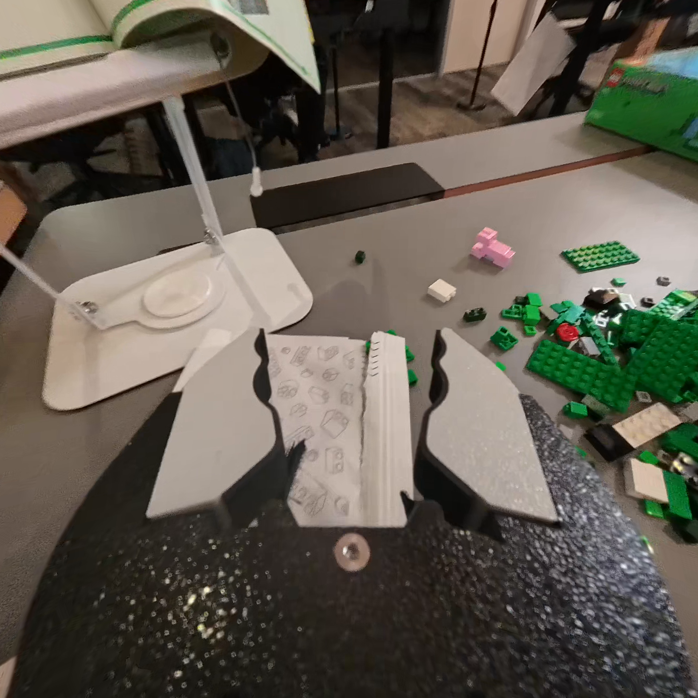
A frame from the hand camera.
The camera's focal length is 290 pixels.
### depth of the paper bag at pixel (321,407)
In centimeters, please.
20.7cm

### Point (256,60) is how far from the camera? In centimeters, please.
21.6cm

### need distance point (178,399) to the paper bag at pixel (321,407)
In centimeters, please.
12.8cm

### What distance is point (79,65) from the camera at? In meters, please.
0.145m

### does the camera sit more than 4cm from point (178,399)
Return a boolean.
True

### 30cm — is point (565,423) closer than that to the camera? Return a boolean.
True

